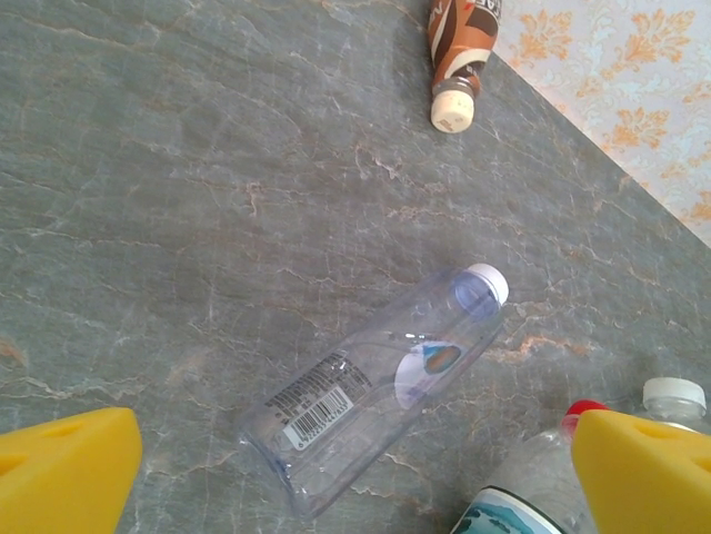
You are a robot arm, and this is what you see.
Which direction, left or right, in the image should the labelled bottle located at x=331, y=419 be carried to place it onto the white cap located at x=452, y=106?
Right
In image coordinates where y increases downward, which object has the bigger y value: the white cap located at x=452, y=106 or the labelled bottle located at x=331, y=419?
The labelled bottle
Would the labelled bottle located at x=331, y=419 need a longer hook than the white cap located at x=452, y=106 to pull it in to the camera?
No
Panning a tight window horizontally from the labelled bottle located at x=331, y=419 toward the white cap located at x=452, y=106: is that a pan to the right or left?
Right
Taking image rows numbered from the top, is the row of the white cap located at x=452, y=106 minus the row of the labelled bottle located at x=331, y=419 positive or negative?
Negative
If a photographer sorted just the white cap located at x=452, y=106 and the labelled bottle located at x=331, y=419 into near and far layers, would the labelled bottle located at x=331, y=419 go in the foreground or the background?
The foreground
